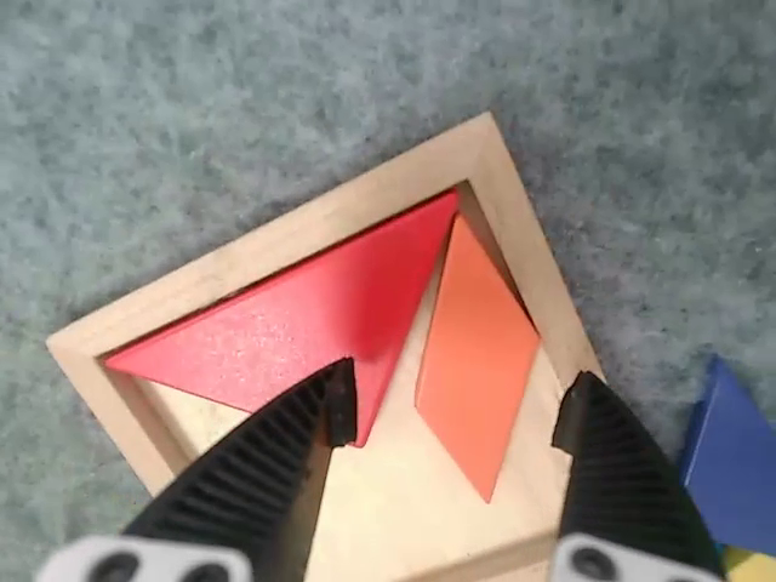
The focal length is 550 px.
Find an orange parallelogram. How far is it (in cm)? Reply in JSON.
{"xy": [478, 352], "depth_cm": 13.6}
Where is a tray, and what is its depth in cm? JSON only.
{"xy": [279, 247], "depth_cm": 13.0}
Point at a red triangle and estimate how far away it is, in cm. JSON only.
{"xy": [315, 311], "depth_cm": 13.4}
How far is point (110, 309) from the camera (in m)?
0.139
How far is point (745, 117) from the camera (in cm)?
11.7
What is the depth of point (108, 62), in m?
0.127
